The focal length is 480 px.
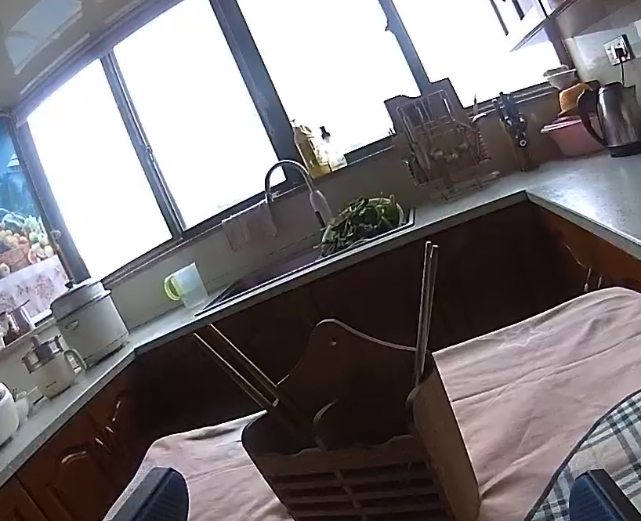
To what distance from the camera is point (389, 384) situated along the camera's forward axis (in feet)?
1.155

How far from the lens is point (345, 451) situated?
12.38 inches

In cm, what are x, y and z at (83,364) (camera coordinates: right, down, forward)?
(-89.7, 35.5, 162.5)

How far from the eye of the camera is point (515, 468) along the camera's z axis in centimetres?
36.4

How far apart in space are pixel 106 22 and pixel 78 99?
1.460ft

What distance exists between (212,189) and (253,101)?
0.467 meters

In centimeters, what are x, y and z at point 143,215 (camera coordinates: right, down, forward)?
(-92.1, -25.6, 239.2)

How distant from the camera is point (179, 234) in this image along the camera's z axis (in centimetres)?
235.7

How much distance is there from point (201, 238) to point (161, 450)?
1.471 metres

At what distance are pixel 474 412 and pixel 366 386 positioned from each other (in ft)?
0.603

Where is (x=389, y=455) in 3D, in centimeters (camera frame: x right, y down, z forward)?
(4.5, 13.0, 30.2)

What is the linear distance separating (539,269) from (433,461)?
1.189 meters

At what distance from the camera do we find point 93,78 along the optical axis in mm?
2271

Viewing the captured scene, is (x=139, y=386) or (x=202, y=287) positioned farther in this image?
(x=202, y=287)

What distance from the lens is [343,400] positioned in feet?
1.139

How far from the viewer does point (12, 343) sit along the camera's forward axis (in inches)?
67.16

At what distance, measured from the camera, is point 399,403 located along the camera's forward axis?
1.150 ft

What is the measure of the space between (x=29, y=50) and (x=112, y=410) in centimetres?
180.4

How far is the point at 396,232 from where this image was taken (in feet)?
4.795

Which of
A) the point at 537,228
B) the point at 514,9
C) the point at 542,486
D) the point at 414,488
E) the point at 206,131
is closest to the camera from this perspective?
the point at 414,488

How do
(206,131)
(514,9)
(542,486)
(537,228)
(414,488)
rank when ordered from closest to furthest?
1. (414,488)
2. (542,486)
3. (537,228)
4. (514,9)
5. (206,131)

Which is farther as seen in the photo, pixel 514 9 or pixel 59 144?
pixel 59 144
